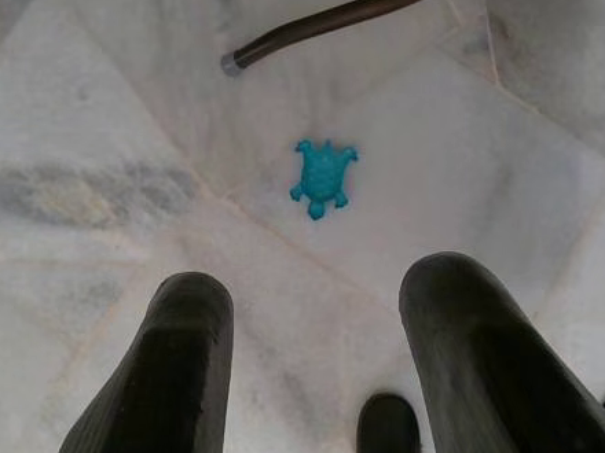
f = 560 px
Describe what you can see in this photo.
A teal toy turtle lies on a pale, marble-like surface with thin joint lines. A curved brown rod with a grey tip is at the top, and two dark gripper fingers reach in from the bottom. A small dark rounded object is also partly visible at the bottom edge.
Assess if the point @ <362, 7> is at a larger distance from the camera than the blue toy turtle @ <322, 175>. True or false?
false
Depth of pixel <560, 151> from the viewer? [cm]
about 66.5 centimetres
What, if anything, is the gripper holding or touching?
The gripper isn't holding anything between its fingers.
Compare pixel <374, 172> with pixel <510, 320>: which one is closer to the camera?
pixel <510, 320>
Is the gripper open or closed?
It is open.
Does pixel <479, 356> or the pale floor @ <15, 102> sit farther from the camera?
the pale floor @ <15, 102>
